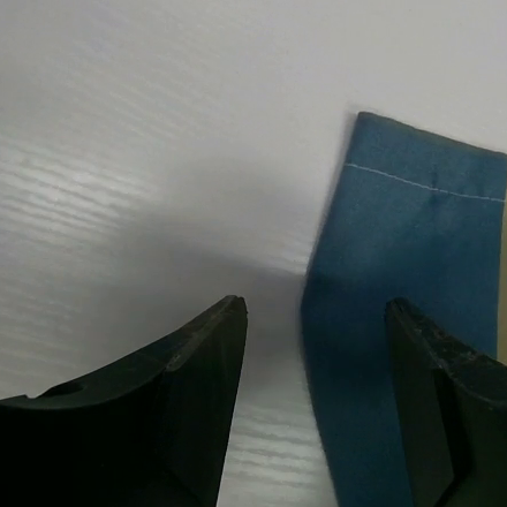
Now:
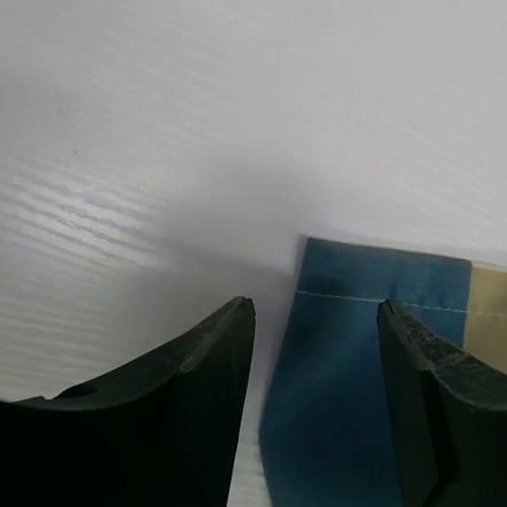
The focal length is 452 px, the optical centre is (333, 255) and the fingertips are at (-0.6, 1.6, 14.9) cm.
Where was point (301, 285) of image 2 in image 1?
[351, 158]
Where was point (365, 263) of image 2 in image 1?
[412, 144]
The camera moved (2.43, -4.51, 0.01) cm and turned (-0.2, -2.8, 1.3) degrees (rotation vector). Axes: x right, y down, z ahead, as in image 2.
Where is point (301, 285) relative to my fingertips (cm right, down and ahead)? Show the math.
In image 1: (351, 158)
Lens distortion: small
Without the rotation = (351, 158) rotated by (0.2, 2.8, -1.3) degrees = (371, 155)
Parallax in y = 155 - 285 = -130 px
Pixels from centre = 155 - 255 = -100 px
Depth = (focal length * move down - pixels from centre * move ahead) / parallax = (452 * (-4.51) - (-100) * 0.01) / (-130) = (-2038.52 - (-1)) / (-130) = -2037.52 / (-130) = 15.7 cm
Right of the camera = (x - centre x) * depth / focal length = (301 - 333) * 15.7 / 452 = -1.1 cm
Down from the camera = (y - centre y) * depth / focal length = (285 - 255) * 15.7 / 452 = 1.0 cm
Offset = (right, down, depth) - fingertips = (-1.1, 1.0, 15.7) - (-0.6, 1.6, 14.9) = (-0.5, -0.6, 0.8) cm
If I closed now, would that point be between the fingertips? maybe
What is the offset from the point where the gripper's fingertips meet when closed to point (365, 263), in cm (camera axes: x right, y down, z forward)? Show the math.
In image 1: (412, 144)
Lens distortion: small
Without the rotation = (412, 144) rotated by (0.2, 2.8, -1.3) degrees = (432, 139)
Parallax in y = 139 - 263 = -124 px
Pixels from centre = 139 - 255 = -116 px
Depth = (focal length * move down - pixels from centre * move ahead) / parallax = (452 * (-4.51) - (-116) * 0.01) / (-124) = (-2038.52 - (-1.16)) / (-124) = -2037.36 / (-124) = 16.4 cm
Right of the camera = (x - centre x) * depth / focal length = (365 - 333) * 16.4 / 452 = 1.2 cm
Down from the camera = (y - centre y) * depth / focal length = (263 - 255) * 16.4 / 452 = 0.3 cm
Offset = (right, down, depth) - fingertips = (1.2, 0.3, 16.4) - (-0.6, 1.6, 14.9) = (1.8, -1.3, 1.5) cm
If I closed now, would that point be between the fingertips? no
